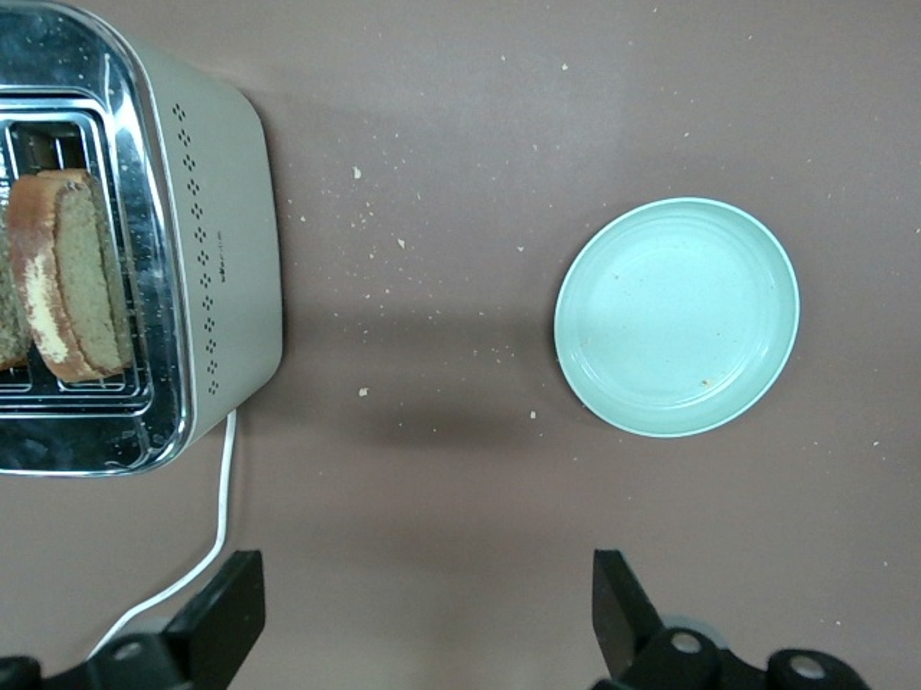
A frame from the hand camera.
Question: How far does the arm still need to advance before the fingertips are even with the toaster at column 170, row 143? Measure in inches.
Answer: 5.5 in ahead.

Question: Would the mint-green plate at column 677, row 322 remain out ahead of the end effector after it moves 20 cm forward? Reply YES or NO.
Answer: YES.

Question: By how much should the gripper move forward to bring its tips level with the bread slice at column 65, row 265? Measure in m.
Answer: 0.094 m forward.

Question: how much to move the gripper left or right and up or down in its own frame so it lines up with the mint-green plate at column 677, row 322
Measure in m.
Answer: Go 0.189 m right and 0.059 m up.

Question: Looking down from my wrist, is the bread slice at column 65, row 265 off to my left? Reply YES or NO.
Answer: YES.

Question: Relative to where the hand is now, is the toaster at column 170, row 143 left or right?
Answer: The toaster at column 170, row 143? left.

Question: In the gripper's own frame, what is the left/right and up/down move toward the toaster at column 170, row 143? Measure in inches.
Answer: It's 5.7 in left and 6.3 in up.

